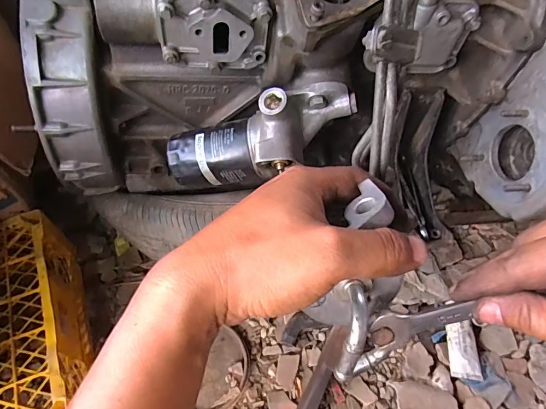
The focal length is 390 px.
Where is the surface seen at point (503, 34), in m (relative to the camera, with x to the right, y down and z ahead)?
(0.264, -0.195, 0.452)

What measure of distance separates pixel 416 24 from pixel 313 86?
0.121 meters

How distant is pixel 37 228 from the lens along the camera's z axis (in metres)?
0.576

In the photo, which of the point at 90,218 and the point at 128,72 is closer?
the point at 128,72

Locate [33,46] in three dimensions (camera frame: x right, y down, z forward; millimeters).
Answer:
(-265, -176, 427)

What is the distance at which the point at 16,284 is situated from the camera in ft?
1.779

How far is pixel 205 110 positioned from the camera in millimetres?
539

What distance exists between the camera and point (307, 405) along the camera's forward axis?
0.535 metres

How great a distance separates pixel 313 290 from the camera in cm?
17.3

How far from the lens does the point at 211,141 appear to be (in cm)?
46.8

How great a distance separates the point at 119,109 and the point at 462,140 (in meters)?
0.470

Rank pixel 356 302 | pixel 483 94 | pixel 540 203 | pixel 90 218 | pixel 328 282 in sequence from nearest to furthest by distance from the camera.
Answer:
1. pixel 328 282
2. pixel 356 302
3. pixel 540 203
4. pixel 483 94
5. pixel 90 218

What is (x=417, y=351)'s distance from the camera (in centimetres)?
60.3

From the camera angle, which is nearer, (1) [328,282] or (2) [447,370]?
(1) [328,282]

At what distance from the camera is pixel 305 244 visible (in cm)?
17.1

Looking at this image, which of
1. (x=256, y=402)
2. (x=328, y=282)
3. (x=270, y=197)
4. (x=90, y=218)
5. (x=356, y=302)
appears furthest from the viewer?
(x=90, y=218)

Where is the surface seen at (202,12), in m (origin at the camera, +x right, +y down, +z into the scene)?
(-0.069, -0.188, 0.381)

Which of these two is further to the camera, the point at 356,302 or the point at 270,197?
the point at 356,302

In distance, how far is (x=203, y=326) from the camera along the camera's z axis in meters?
0.174

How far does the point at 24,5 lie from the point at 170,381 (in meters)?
0.454

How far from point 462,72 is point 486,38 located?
0.195 feet

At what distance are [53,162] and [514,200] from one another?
0.568 meters

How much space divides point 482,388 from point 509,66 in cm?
44.1
